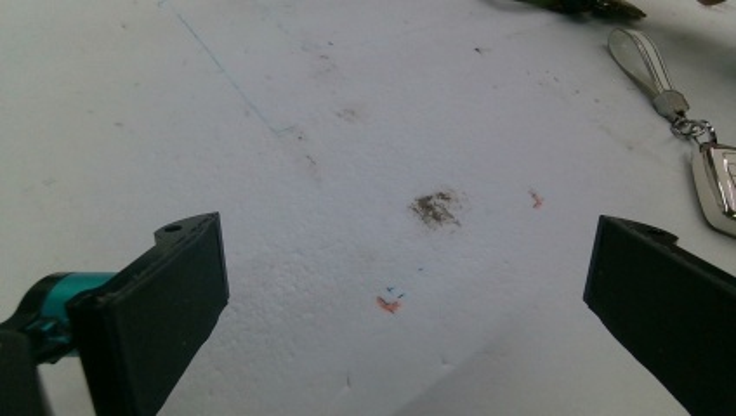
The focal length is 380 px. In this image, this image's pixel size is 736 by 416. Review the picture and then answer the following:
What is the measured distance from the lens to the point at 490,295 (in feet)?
0.510

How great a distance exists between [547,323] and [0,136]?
24.9cm

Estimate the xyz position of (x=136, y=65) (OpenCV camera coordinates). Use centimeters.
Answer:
(-12.9, -8.0, 20.8)

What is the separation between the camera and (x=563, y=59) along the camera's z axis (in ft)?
0.936

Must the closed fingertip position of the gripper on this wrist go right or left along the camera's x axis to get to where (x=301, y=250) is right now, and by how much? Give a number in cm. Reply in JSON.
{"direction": "left", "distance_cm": 3.7}

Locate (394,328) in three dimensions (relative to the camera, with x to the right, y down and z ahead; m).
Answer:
(0.010, 0.045, 0.141)

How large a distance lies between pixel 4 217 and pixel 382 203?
150mm

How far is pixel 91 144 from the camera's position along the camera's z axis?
0.559 feet

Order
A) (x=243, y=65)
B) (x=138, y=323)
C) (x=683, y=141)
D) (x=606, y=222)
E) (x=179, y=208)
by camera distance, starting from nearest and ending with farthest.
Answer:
(x=138, y=323) < (x=606, y=222) < (x=179, y=208) < (x=243, y=65) < (x=683, y=141)

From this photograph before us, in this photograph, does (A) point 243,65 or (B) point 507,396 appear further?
(A) point 243,65

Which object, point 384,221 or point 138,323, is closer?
point 138,323

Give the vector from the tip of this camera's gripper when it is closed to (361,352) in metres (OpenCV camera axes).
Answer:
(-0.012, 0.044, 0.021)

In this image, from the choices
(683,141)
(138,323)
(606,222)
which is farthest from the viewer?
(683,141)

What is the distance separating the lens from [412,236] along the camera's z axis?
16.7 cm

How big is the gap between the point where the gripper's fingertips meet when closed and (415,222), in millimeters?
60

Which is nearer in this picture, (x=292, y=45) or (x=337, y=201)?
(x=337, y=201)

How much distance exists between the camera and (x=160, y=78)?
0.204 metres

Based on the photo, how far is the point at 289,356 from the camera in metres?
0.130

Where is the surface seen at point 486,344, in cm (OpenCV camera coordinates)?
(4.5, 5.2, 14.3)

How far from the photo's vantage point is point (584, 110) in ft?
0.813

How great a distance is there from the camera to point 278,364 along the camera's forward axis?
0.128 metres

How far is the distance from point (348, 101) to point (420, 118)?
43 mm

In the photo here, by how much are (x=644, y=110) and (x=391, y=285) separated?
23.5cm

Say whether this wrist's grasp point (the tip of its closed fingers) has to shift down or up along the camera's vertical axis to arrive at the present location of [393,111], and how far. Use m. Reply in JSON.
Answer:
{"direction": "up", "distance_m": 0.063}

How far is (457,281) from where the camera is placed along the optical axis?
0.516 ft

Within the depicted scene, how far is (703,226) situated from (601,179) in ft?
0.183

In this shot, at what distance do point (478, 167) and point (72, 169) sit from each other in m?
0.190
